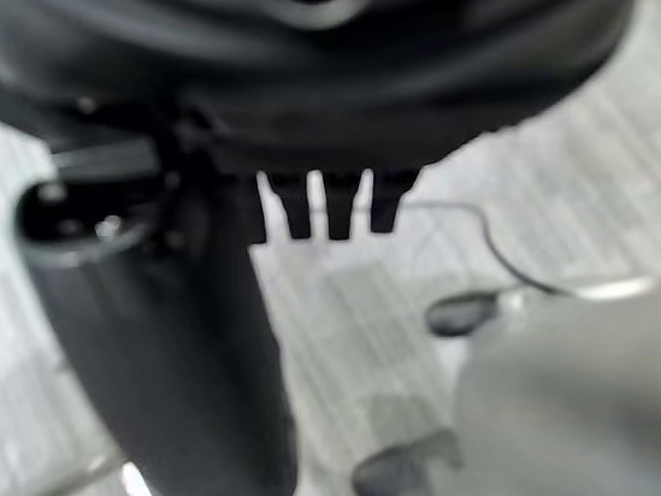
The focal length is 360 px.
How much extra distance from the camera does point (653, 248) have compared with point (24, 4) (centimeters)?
~53.8 centimetres.
